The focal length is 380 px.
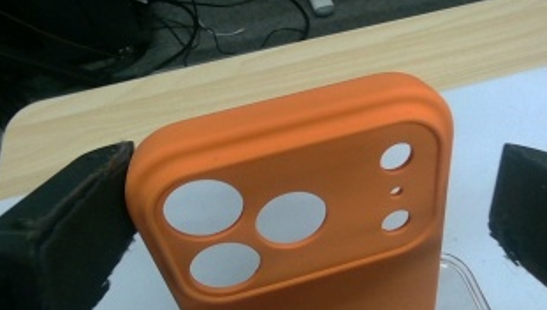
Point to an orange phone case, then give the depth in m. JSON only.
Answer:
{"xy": [303, 221], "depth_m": 0.224}

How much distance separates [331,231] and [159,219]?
0.136 feet

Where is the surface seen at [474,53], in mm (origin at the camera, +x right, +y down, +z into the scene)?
(164, -83, 303)

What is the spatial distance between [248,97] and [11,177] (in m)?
0.181

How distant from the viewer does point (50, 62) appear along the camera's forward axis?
1.064 metres

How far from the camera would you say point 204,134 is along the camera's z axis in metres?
0.076

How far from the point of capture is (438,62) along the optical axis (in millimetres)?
302

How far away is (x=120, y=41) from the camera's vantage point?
117.6 centimetres

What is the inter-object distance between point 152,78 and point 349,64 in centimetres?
16.4

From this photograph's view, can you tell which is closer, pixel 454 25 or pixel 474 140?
pixel 474 140

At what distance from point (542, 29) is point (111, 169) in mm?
365

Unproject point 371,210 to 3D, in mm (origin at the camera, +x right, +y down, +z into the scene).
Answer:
(24, 13, 91)

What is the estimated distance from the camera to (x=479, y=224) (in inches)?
8.28

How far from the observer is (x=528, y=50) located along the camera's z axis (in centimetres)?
29.9

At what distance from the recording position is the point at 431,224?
97 millimetres

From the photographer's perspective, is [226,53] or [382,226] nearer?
[382,226]

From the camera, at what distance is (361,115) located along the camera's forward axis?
0.078 m

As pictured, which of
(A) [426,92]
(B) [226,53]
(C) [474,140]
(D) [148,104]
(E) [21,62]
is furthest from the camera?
(B) [226,53]
